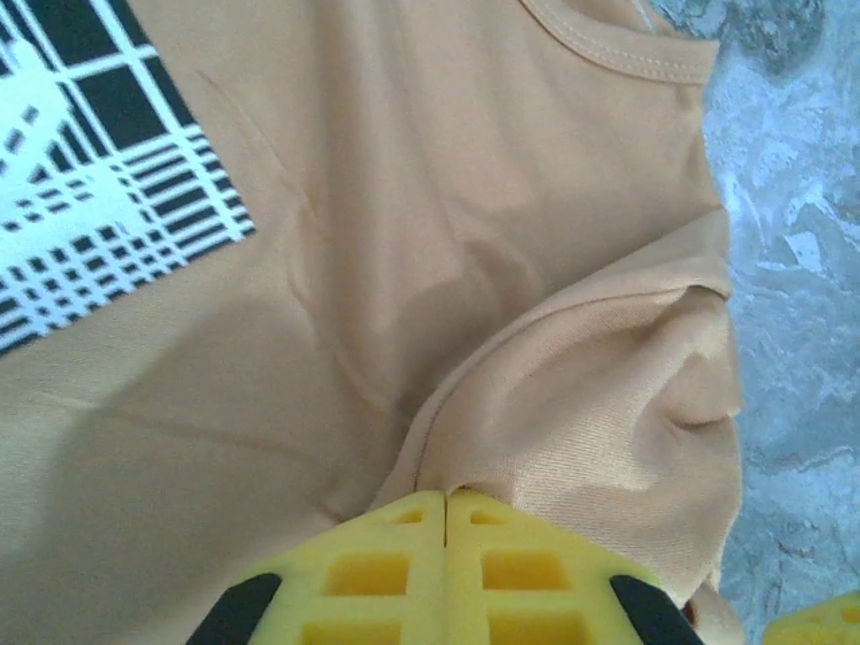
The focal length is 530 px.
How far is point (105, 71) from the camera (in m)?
0.099
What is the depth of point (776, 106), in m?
0.241
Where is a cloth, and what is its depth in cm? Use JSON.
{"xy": [476, 294], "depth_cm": 14.7}
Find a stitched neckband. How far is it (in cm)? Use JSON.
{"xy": [632, 53], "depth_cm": 18.2}
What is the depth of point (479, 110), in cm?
15.1
